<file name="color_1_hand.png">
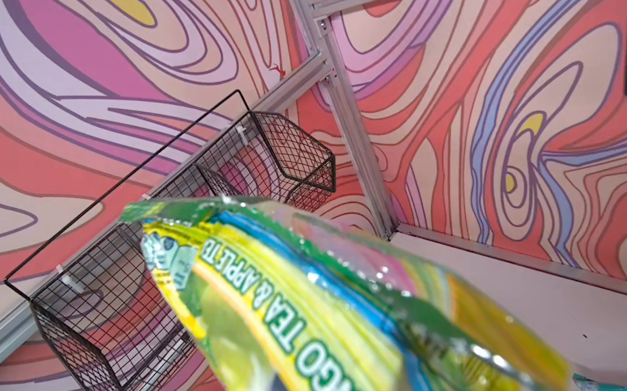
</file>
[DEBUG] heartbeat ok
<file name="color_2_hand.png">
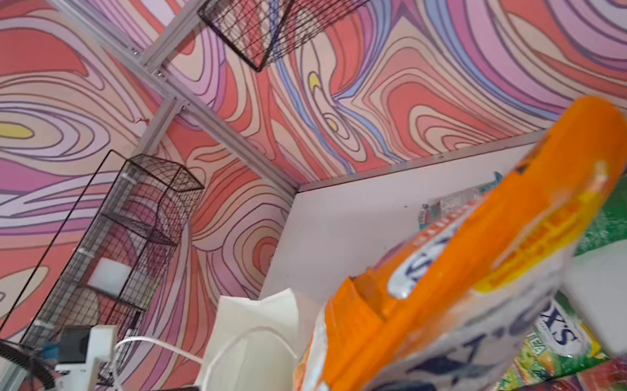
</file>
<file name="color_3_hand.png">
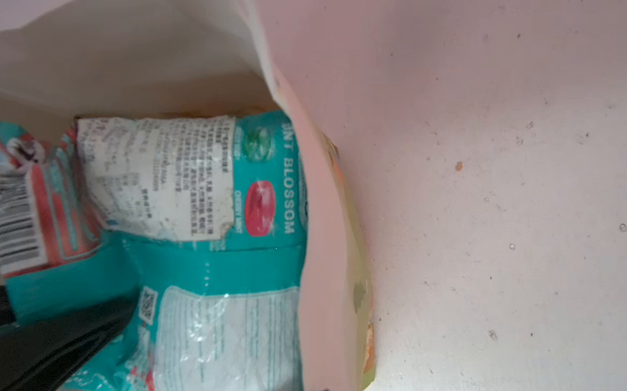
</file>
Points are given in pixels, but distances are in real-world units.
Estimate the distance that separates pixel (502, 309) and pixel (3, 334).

About 0.324 meters.

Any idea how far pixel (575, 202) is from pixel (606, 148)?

About 0.047 meters.

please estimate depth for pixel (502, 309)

About 0.301 meters.

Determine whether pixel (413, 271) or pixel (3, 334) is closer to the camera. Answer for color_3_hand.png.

Pixel (3, 334).

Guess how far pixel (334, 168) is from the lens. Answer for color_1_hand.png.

About 0.477 meters.

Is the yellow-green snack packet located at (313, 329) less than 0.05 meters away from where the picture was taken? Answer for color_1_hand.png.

No.

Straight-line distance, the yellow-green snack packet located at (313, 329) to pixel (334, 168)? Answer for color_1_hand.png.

About 0.411 meters.

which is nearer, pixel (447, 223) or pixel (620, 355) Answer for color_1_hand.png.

Pixel (620, 355).

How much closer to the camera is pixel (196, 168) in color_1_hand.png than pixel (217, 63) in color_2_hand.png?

0.250 meters.

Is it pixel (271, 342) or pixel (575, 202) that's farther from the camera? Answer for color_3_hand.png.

Pixel (575, 202).

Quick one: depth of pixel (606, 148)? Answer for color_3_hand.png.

About 0.297 meters.

